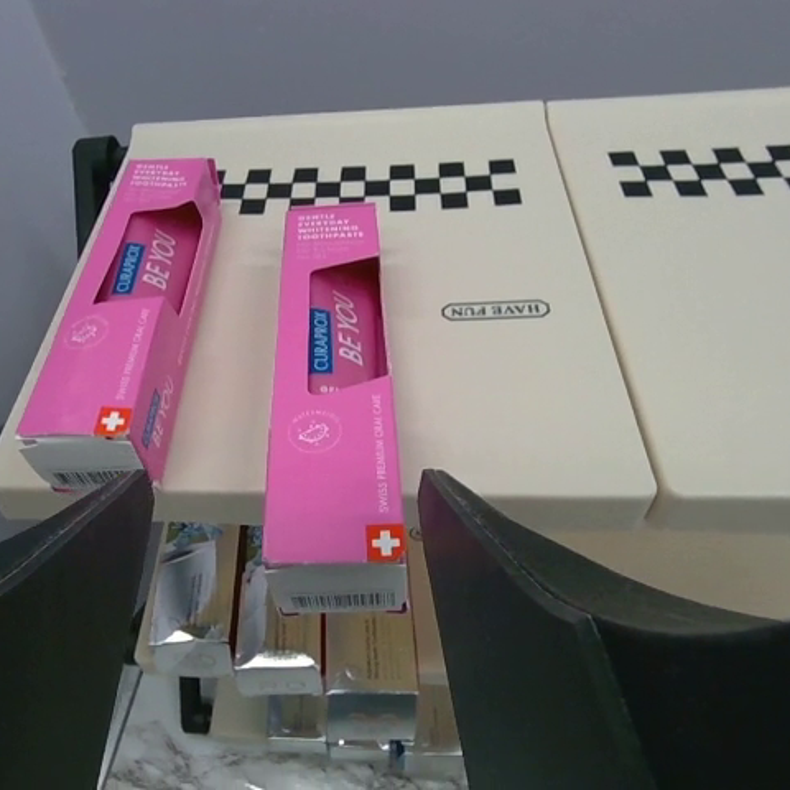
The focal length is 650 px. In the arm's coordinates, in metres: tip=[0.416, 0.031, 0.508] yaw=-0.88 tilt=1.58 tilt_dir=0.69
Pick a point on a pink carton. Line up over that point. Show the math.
Pink carton: pixel (101, 407)
Going straight down, the gripper lands at: (287, 527)
Gap right in the picture ≈ -0.059 m
Gap up in the picture ≈ 0.045 m
Picture right, in the arm's axes = (cos(yaw), sin(yaw)) = (cos(-0.88), sin(-0.88)) = (0.637, -0.771)
Picture up, in the arm's axes = (-sin(yaw), cos(yaw)) = (0.771, 0.637)
Move = gap right × picture right + gap up × picture up = -0.059 × (0.637, -0.771) + 0.045 × (0.771, 0.637) = (-0.003, 0.074) m
New position = tip + move = (0.416, 0.031) + (-0.003, 0.074) = (0.413, 0.105) m
Length of the move = √((-0.003)² + 0.074²) = 0.074 m
Already lined up (within 0.02 m)? 0.074 ≥ 0.02, so no
